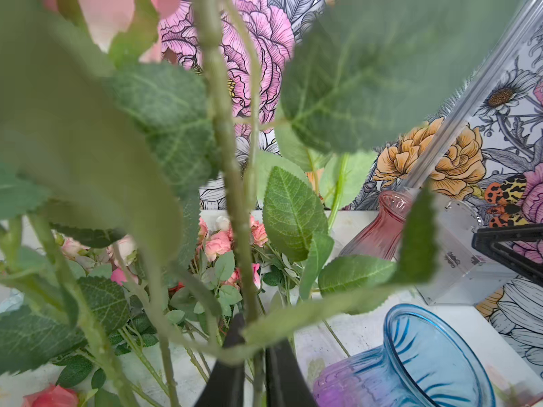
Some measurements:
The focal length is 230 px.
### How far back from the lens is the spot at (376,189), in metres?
The depth is 0.841 metres.

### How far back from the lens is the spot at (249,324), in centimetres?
I'd estimate 8.4 centimetres.

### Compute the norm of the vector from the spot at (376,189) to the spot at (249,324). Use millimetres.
Roughly 852 millimetres.

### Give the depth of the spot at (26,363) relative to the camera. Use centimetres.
It's about 8.2 centimetres away.

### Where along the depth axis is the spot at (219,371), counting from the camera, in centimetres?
Estimated at 6.5 centimetres.

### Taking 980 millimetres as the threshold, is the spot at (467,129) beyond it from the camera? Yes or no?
no

